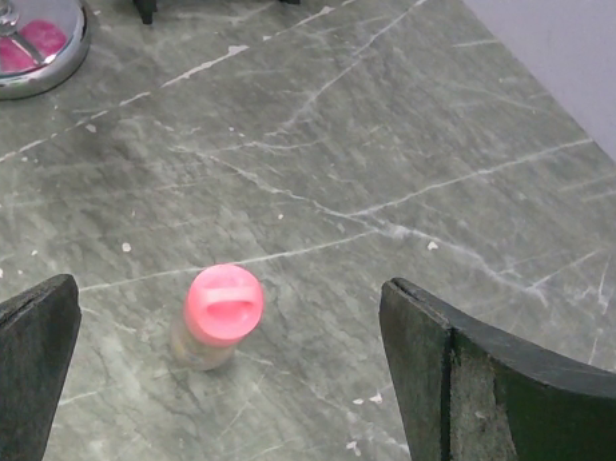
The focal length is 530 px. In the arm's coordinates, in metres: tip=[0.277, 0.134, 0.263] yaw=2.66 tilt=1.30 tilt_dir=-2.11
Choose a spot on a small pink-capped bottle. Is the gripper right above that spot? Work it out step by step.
Small pink-capped bottle: pixel (222, 310)
Going straight down, the gripper lands at: (175, 385)
Error right in the picture ~ 0.014 m
Error up in the picture ~ 0.024 m
Picture right, in the arm's axes = (cos(yaw), sin(yaw)) = (cos(2.66), sin(2.66)) = (-0.886, 0.463)
Picture up, in the arm's axes = (-sin(yaw), cos(yaw)) = (-0.463, -0.886)
Move = error right * picture right + error up * picture up = 0.014 * (-0.886, 0.463) + 0.024 * (-0.463, -0.886) = (-0.024, -0.015) m
Target = tip + move = (0.277, 0.134) + (-0.024, -0.015) = (0.253, 0.119) m
Length of the move = sqrt((-0.024)**2 + (-0.015)**2) = 0.028 m
Lined up (within 0.02 m)? 0.028 >= 0.02, so no
